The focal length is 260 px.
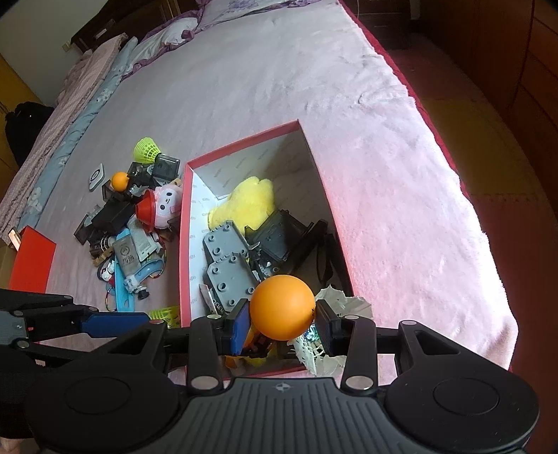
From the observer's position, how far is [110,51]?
1155mm

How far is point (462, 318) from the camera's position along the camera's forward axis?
230 mm

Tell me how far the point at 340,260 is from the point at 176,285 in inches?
9.42

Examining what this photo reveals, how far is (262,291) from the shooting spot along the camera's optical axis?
0.133 m

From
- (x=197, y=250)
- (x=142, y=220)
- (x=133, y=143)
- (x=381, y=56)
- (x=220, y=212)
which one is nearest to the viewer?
(x=197, y=250)

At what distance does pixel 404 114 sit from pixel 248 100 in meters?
0.340

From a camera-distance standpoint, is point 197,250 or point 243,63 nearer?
point 197,250

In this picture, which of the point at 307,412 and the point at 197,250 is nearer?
the point at 307,412

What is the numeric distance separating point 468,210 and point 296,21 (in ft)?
3.121

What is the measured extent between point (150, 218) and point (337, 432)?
1.303 feet

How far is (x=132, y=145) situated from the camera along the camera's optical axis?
639 millimetres

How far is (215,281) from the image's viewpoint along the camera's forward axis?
0.278m

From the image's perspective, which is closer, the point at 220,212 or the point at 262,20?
the point at 220,212

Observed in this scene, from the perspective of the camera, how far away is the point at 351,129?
1.360 ft

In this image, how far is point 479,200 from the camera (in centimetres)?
72.9

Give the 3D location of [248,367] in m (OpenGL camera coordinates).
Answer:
(-0.034, -0.151, -0.254)

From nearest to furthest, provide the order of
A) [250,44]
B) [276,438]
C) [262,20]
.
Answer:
[276,438] → [250,44] → [262,20]

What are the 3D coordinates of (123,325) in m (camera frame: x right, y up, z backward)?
(-0.115, -0.071, -0.160)

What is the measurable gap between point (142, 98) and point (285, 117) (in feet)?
2.298

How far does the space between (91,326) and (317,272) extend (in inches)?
9.27

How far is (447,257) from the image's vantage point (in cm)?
27.0

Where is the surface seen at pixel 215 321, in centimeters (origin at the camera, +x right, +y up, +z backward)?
(-2.5, -3.7, -9.8)

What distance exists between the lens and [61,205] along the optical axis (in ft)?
2.166
